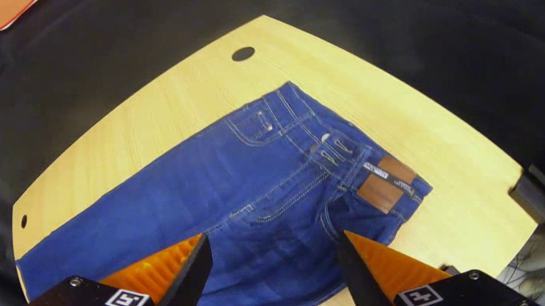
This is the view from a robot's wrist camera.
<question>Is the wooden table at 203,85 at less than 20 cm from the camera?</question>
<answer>nope</answer>
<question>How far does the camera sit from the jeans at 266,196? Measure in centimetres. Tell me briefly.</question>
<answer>About 30.7 cm from the camera.</answer>
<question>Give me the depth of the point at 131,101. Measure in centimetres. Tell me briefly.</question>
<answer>Maybe 52.2 cm.</answer>
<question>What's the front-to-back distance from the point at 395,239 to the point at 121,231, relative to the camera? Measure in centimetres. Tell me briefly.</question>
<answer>10.1 cm farther.</answer>
